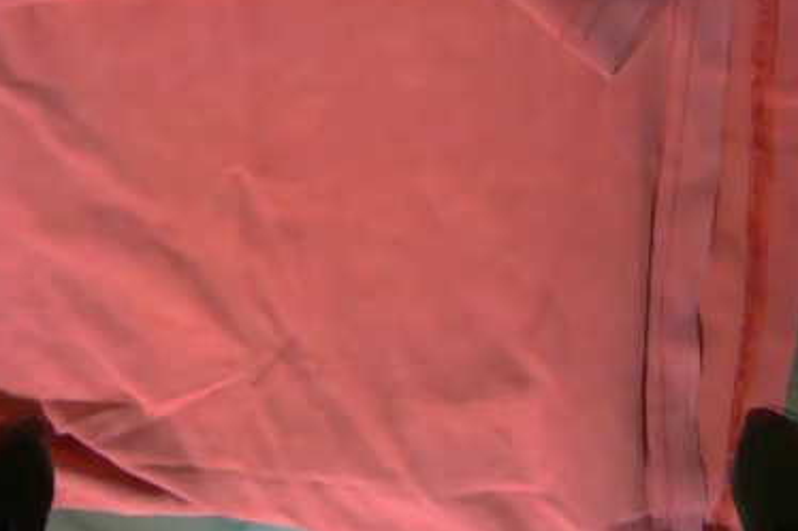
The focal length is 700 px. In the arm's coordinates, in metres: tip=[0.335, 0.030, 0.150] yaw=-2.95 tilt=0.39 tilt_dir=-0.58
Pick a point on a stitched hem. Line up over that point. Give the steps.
Stitched hem: pixel (735, 263)
Spot straight below the gripper: (515, 245)
Error right in the picture ≈ 0.072 m
Error up in the picture ≈ -0.002 m
Picture right, in the arm's axes = (cos(yaw), sin(yaw)) = (cos(-2.95), sin(-2.95)) = (-0.982, -0.190)
Picture up, in the arm's axes = (-sin(yaw), cos(yaw)) = (0.190, -0.982)
Move = error right * picture right + error up * picture up = 0.072 * (-0.982, -0.190) + (-0.002) * (0.190, -0.982) = (-0.071, -0.012) m
Goal = tip + move = (0.335, 0.030) + (-0.071, -0.012) = (0.264, 0.018) m
Distance to move = sqrt((-0.071)^2 + (-0.012)^2) = 0.072 m
Lined up before the move (within 0.02 m)? 0.072 >= 0.02, so no
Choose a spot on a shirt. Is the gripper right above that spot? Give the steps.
Shirt: pixel (244, 201)
Spot straight below the gripper: (515, 245)
Error right in the picture ≈ -0.108 m
Error up in the picture ≈ 0.011 m
Picture right, in the arm's axes = (cos(yaw), sin(yaw)) = (cos(-2.95), sin(-2.95)) = (-0.982, -0.190)
Picture up, in the arm's axes = (-sin(yaw), cos(yaw)) = (0.190, -0.982)
Move = error right * picture right + error up * picture up = -0.108 * (-0.982, -0.190) + 0.011 * (0.190, -0.982) = (0.108, 0.010) m
Goal = tip + move = (0.335, 0.030) + (0.108, 0.010) = (0.443, 0.040) m
Distance to move = sqrt(0.108^2 + 0.010^2) = 0.108 m
Lined up (within 0.02 m)? 0.108 >= 0.02, so no
